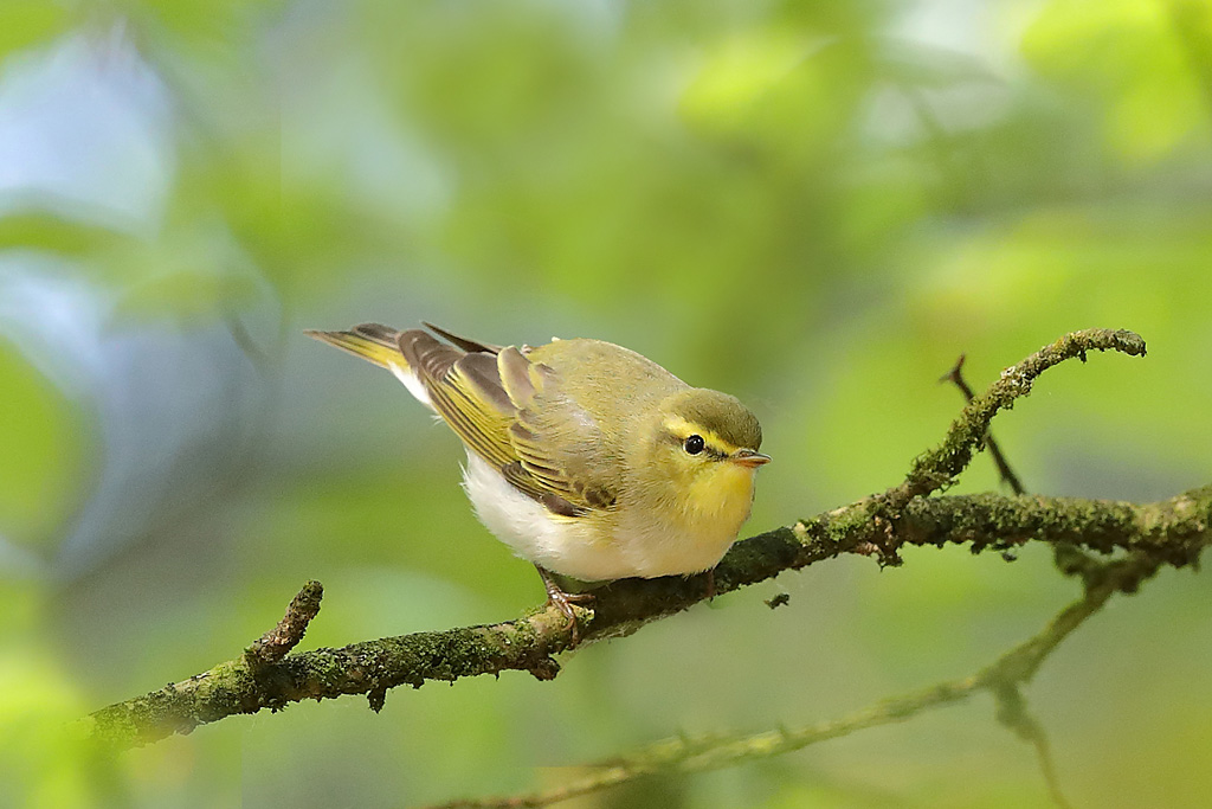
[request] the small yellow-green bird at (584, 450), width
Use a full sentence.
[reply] The real width of the small yellow-green bird at (584, 450) is roughly 5.1cm.
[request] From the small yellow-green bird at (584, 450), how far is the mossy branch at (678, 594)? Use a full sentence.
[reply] The small yellow-green bird at (584, 450) and the mossy branch at (678, 594) sit about 4.1cm from each other.
